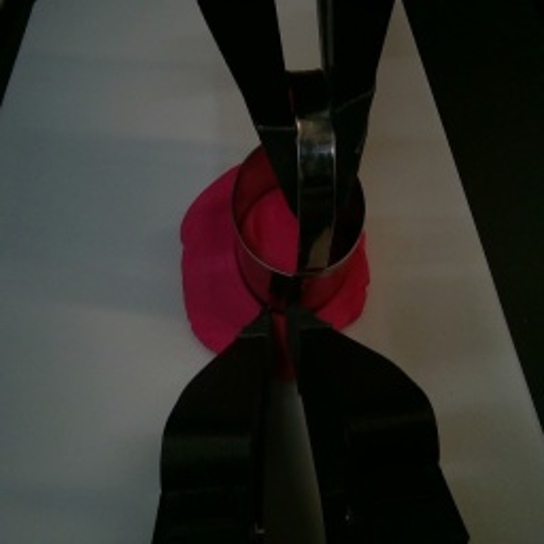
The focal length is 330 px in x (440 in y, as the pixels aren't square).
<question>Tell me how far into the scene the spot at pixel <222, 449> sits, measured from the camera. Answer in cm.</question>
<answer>7.0</answer>
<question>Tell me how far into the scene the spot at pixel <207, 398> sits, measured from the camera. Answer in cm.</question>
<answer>8.1</answer>
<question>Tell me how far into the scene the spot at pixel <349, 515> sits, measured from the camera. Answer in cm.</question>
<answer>7.6</answer>
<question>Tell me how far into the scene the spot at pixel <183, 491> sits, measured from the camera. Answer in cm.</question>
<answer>7.0</answer>
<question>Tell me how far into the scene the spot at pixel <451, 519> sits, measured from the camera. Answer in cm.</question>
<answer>6.4</answer>
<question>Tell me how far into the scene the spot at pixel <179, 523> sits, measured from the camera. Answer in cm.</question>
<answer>6.6</answer>
